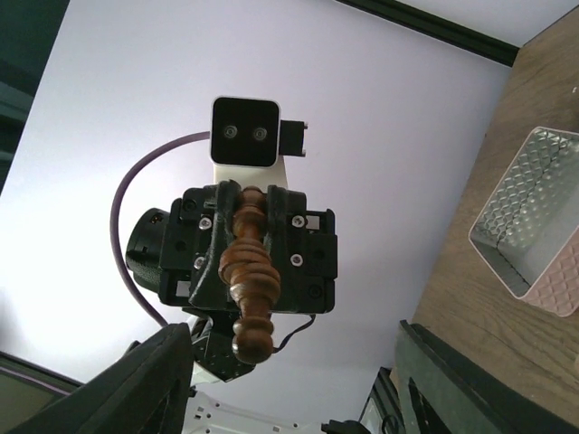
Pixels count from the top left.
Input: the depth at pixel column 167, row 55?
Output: about 30.4 in
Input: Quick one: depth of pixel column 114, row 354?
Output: about 31.0 in
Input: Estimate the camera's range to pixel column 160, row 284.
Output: about 7.9 in
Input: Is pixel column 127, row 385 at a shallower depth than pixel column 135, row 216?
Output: yes
